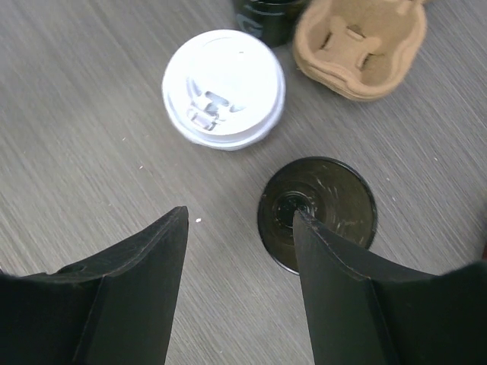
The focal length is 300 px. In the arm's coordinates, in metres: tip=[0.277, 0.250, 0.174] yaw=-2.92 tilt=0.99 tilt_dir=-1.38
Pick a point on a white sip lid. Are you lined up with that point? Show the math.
White sip lid: pixel (224, 83)
Where the gripper would land if it went straight down: (234, 216)
Gap right in the image ≈ -0.010 m
Gap up in the image ≈ 0.097 m
Image right, in the arm's axes = (cos(yaw), sin(yaw)) = (cos(-2.92), sin(-2.92)) = (-0.976, -0.220)
Image up, in the arm's axes = (-sin(yaw), cos(yaw)) = (0.220, -0.976)
Move = gap right * image right + gap up * image up = -0.010 * (-0.976, -0.220) + 0.097 * (0.220, -0.976) = (0.031, -0.092) m
New position = tip + move = (0.277, 0.250) + (0.031, -0.092) = (0.308, 0.158) m
Length of the move = sqrt(0.031^2 + (-0.092)^2) = 0.097 m
Lined up (within 0.02 m)? 0.097 >= 0.02, so no
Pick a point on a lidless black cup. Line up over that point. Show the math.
Lidless black cup: pixel (271, 19)
Where the gripper would land if it went straight down: (234, 216)
Gap right in the image ≈ 0.029 m
Gap up in the image ≈ 0.169 m
Image right, in the arm's axes = (cos(yaw), sin(yaw)) = (cos(-2.92), sin(-2.92)) = (-0.976, -0.220)
Image up, in the arm's axes = (-sin(yaw), cos(yaw)) = (0.220, -0.976)
Move = gap right * image right + gap up * image up = 0.029 * (-0.976, -0.220) + 0.169 * (0.220, -0.976) = (0.009, -0.171) m
New position = tip + move = (0.277, 0.250) + (0.009, -0.171) = (0.286, 0.079) m
Length of the move = sqrt(0.009^2 + (-0.171)^2) = 0.171 m
Lined up to begin with (within 0.02 m)? 0.171 >= 0.02, so no
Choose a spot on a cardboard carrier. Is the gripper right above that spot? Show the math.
Cardboard carrier: pixel (355, 46)
Where the gripper would land if it went straight down: (234, 216)
Gap right in the image ≈ 0.121 m
Gap up in the image ≈ 0.173 m
Image right, in the arm's axes = (cos(yaw), sin(yaw)) = (cos(-2.92), sin(-2.92)) = (-0.976, -0.220)
Image up, in the arm's axes = (-sin(yaw), cos(yaw)) = (0.220, -0.976)
Move = gap right * image right + gap up * image up = 0.121 * (-0.976, -0.220) + 0.173 * (0.220, -0.976) = (-0.080, -0.195) m
New position = tip + move = (0.277, 0.250) + (-0.080, -0.195) = (0.197, 0.055) m
Length of the move = sqrt((-0.080)^2 + (-0.195)^2) = 0.211 m
Lined up (within 0.02 m)? 0.211 >= 0.02, so no
